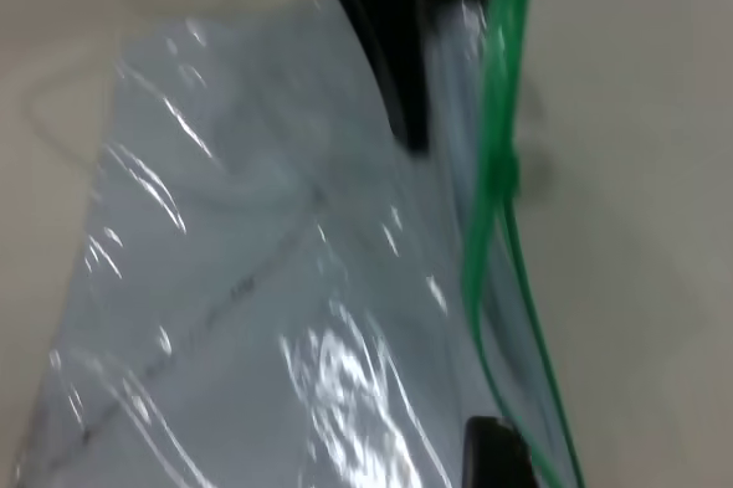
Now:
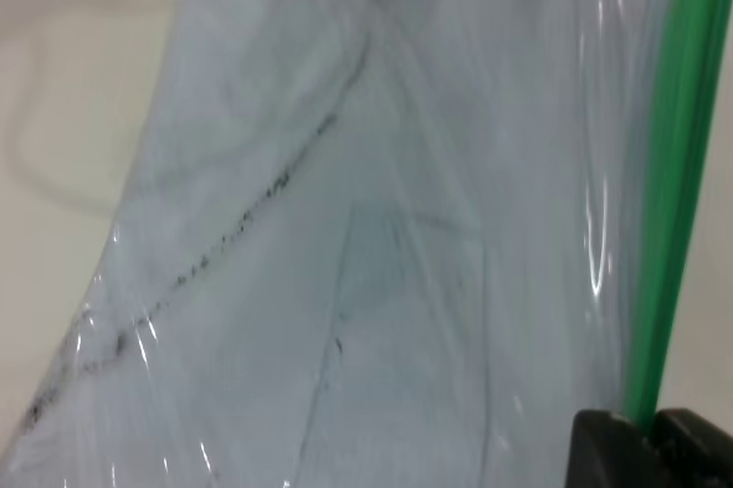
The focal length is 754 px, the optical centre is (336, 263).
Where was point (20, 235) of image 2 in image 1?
[60, 204]
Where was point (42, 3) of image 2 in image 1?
out of view
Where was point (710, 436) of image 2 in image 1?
on the gripper
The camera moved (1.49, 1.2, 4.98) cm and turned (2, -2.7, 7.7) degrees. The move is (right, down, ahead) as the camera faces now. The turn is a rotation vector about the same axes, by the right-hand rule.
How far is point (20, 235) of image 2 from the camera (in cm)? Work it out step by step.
Same point in image 1: (60, 204)
Lens distortion: small
Without the rotation = (60, 204) rotated by (-2, 2.7, -7.7) degrees = (96, 266)
Shift in x = 96 − 20 = 76 px
Pixels from centre = 96 − 336 = -240 px
Depth = (focal length × move right − pixels from centre × move ahead) / shift = (754 × 1.49 − (-240) × 4.98) / 76 = (1123.46 − (-1195.2)) / 76 = 2318.66 / 76 = 30.5 cm
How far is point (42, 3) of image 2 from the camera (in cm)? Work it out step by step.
Same point in image 1: out of view, so can't triangulate
Depth ≈ 35.0 cm
